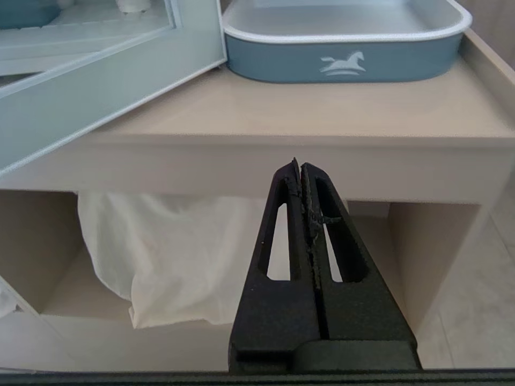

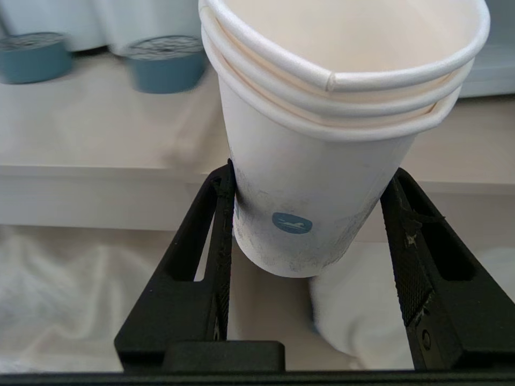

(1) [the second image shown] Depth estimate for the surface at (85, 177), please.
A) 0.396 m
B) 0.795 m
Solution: A)
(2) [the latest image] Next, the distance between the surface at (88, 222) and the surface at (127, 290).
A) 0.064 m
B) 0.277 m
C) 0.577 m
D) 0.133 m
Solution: B)
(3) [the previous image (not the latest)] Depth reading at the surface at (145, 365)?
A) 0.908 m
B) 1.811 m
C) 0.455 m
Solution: A)
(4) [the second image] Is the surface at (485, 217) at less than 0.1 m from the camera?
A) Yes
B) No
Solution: B)
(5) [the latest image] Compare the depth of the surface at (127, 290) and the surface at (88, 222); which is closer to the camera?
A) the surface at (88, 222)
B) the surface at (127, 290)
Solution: A)
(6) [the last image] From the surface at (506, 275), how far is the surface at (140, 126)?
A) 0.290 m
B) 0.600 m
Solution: B)
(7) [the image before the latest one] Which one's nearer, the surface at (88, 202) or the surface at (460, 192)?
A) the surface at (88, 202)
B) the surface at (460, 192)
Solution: B)
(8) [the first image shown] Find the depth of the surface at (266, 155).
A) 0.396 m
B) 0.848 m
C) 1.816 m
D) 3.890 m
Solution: A)
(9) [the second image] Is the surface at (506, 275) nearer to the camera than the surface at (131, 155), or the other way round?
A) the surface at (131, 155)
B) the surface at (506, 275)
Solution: A)
